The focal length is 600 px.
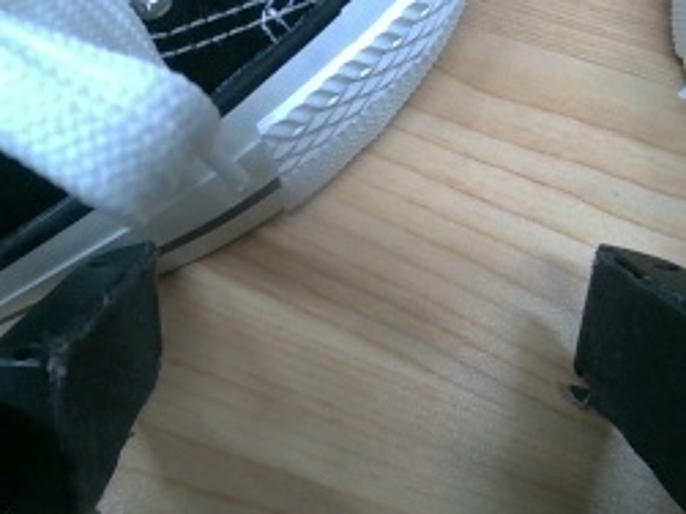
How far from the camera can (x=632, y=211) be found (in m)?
0.122

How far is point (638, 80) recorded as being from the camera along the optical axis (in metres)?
0.140

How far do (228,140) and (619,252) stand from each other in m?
0.063

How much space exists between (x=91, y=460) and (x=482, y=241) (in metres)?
0.081

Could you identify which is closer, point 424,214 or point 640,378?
point 640,378

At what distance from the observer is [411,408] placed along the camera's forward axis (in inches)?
3.99

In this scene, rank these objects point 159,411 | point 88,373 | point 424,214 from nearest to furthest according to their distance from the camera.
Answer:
point 88,373 → point 159,411 → point 424,214

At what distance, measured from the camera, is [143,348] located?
0.080 meters

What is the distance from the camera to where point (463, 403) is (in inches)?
4.02

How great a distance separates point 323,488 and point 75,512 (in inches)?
1.69

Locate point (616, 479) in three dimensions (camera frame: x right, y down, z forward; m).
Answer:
(0.044, 0.036, 0.098)

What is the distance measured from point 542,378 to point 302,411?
0.042m

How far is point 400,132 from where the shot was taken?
130 mm

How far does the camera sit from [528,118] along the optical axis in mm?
133

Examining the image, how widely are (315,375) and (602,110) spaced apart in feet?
0.289

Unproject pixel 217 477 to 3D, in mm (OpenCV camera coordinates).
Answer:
(-20, 35, 94)

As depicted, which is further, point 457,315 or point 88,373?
point 457,315

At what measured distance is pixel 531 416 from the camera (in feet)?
0.334

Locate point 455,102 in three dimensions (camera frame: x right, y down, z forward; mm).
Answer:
(25, -35, 134)

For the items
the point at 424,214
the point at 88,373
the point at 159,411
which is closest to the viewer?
the point at 88,373

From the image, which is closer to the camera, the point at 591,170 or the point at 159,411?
the point at 159,411

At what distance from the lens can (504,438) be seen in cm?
10.0

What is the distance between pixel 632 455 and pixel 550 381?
0.017m
